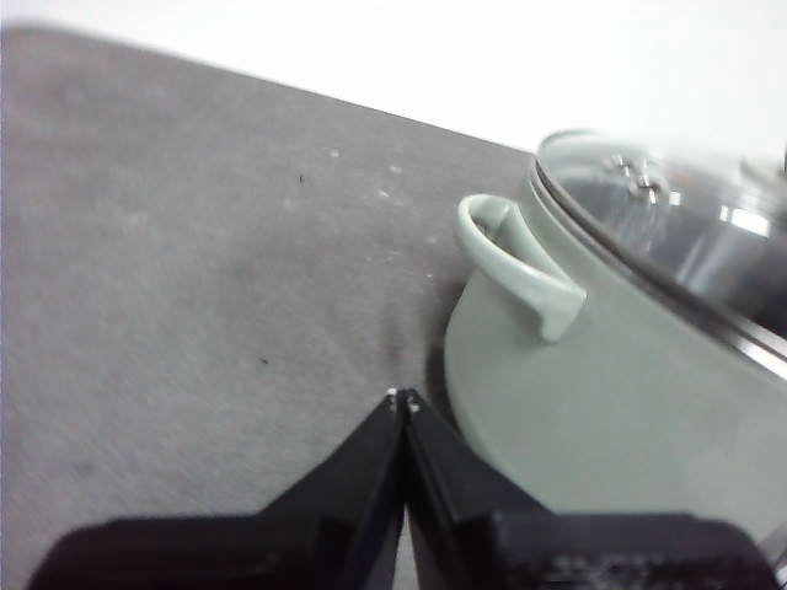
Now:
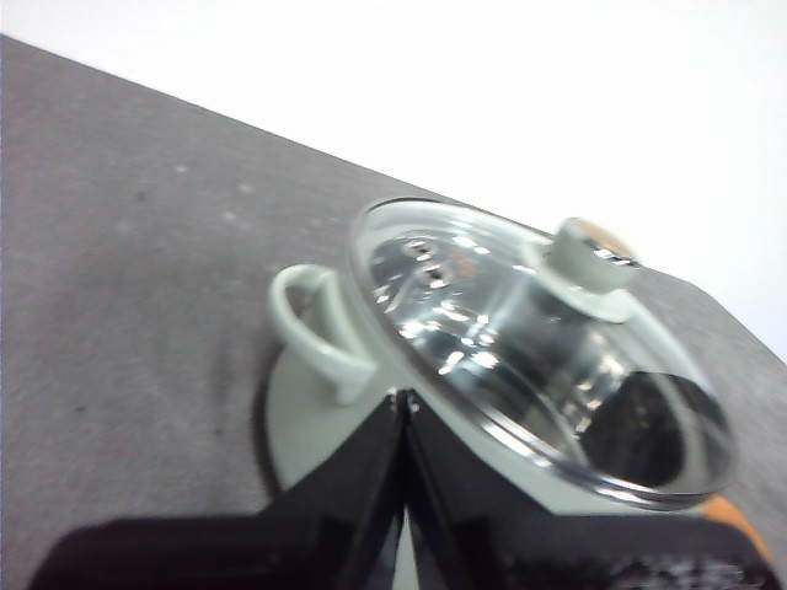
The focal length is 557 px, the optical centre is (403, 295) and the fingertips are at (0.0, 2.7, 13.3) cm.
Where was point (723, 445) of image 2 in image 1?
out of view
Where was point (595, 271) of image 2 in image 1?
out of view
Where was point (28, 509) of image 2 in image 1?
[221, 450]
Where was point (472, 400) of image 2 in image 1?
[725, 318]
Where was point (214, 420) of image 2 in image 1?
[390, 378]
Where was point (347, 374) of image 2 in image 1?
[553, 301]
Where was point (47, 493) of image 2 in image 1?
[237, 436]
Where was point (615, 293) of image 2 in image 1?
out of view
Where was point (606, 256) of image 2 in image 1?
out of view
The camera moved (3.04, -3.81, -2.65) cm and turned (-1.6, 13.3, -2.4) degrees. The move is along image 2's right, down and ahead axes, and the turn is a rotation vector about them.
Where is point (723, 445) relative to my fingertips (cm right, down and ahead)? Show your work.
In image 1: out of view, so can't triangulate
Depth by eye ≈ 30.6 cm
Right of the camera = (x − centre x) × depth ÷ focal length = (723 − 403) × 30.6 ÷ 557 = 17.6 cm
Down from the camera = (y − centre y) × depth ÷ focal length = (445 − 295) × 30.6 ÷ 557 = 8.2 cm
Offset = (right, down, depth) − fingertips = (17.6, 8.2, 30.6) − (0.0, 2.7, 13.3) = (17.6, 5.5, 17.3) cm
Between the fingers? no
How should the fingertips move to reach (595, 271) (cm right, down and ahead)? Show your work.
In image 1: out of view, so can't triangulate
Depth by eye ≈ 27.7 cm
Right of the camera = (x − centre x) × depth ÷ focal length = (595 − 403) × 27.7 ÷ 557 = 9.5 cm
Down from the camera = (y − centre y) × depth ÷ focal length = (271 − 295) × 27.7 ÷ 557 = -1.2 cm
Offset = (right, down, depth) − fingertips = (9.5, -1.2, 27.7) − (0.0, 2.7, 13.3) = (9.5, -3.9, 14.4) cm
Between the fingers? no
